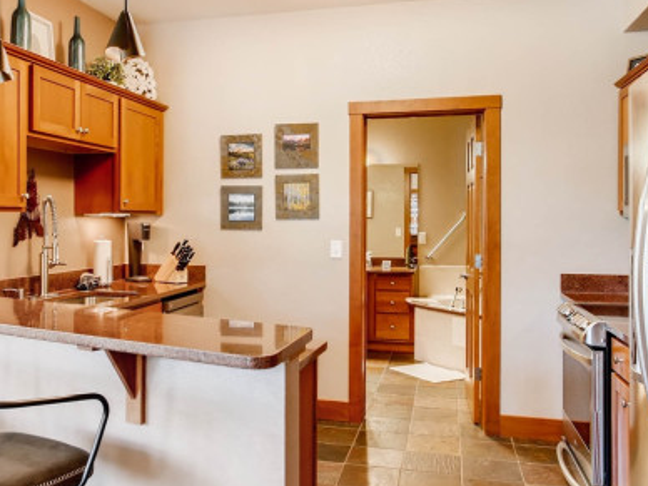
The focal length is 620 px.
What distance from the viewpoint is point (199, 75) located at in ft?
14.5

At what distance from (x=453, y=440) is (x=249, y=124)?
2.46 m

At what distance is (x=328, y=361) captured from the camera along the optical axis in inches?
170

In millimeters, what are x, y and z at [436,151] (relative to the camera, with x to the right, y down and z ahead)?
(1221, -1032, 7110)

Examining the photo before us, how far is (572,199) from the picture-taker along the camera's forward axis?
13.2 feet

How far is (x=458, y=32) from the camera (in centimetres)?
410

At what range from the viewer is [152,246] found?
4536 mm

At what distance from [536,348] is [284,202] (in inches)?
73.3

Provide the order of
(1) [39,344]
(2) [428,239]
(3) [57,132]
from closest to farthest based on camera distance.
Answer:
(1) [39,344]
(3) [57,132]
(2) [428,239]

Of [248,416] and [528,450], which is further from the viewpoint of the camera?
[528,450]

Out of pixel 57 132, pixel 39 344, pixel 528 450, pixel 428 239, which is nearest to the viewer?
pixel 39 344

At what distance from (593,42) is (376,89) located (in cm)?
132

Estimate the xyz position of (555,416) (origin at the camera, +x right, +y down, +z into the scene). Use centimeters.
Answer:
(141, 107, 408)

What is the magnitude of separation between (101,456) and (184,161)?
9.71 feet

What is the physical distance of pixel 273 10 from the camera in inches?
167

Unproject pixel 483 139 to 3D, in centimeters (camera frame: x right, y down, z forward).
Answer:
(100, -67, 413)

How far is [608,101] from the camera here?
13.0 ft

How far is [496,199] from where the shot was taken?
408cm

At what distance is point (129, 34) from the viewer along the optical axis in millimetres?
2121

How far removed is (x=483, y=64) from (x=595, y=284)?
1.53 m

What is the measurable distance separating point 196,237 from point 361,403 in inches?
64.3

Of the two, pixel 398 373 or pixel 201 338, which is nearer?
pixel 201 338

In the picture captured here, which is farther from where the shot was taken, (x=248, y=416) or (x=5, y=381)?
(x=5, y=381)
